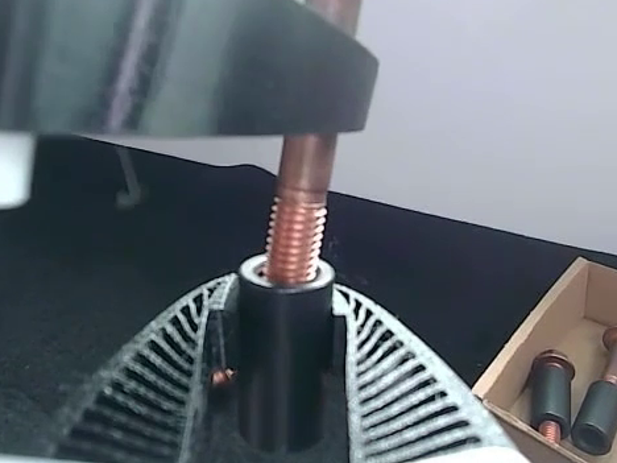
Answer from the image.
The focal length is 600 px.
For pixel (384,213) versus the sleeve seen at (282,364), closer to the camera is the sleeve seen at (282,364).
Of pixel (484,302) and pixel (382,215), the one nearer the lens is pixel (484,302).
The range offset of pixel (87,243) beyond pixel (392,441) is 42.7 centimeters.
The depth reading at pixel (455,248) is 49.3 centimeters.
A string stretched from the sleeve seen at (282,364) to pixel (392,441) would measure 3.6 centimeters.
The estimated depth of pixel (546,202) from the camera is 48.5 centimeters.
